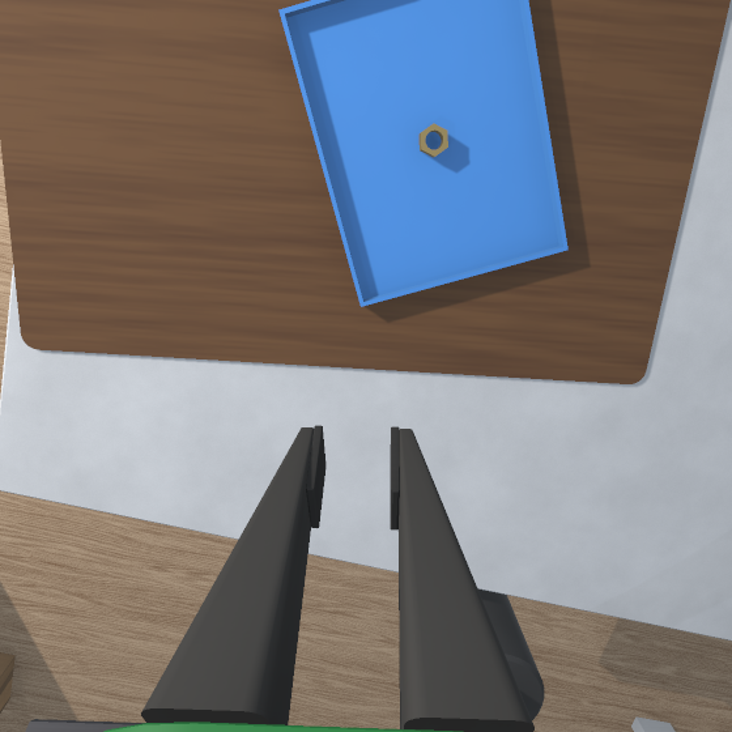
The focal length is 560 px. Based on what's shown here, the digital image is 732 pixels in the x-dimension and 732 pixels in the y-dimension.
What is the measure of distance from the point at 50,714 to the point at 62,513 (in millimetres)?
558

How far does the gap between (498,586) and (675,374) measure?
0.207 m

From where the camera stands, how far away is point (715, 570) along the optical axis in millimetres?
446

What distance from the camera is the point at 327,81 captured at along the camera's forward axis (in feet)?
1.076

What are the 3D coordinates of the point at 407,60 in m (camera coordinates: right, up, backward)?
(0.024, 0.177, -0.326)

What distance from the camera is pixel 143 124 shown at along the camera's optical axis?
1.093ft

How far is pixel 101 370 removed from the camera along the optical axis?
14.87 inches

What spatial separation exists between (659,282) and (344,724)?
1.419m

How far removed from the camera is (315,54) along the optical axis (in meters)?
0.323

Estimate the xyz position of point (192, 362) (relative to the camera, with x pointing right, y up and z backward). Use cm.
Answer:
(-11.7, 0.2, -37.9)

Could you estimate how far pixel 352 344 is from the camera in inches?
14.86

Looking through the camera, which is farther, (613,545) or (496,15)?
(613,545)

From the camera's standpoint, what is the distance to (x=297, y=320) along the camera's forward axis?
14.62 inches

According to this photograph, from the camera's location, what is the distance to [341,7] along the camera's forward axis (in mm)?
317

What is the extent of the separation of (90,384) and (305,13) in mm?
268

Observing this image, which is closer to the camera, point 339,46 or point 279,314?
point 339,46
